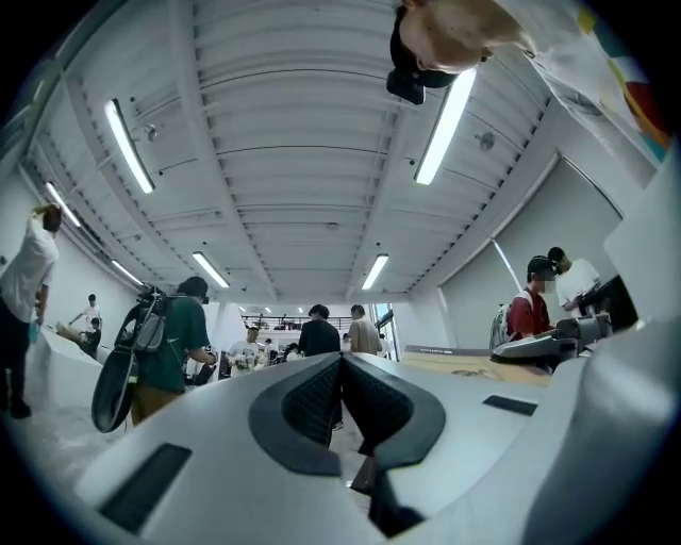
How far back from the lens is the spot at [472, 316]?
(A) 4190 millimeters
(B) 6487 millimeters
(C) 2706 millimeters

(C)

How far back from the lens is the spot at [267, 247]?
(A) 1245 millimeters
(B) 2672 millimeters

(B)

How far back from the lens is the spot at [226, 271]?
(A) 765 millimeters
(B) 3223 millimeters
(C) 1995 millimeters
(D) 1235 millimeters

(B)

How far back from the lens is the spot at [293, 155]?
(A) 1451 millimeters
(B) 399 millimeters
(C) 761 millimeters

(A)

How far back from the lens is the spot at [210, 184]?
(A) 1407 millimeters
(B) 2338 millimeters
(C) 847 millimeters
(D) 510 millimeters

(A)

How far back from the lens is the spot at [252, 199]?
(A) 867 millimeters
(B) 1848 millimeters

(B)

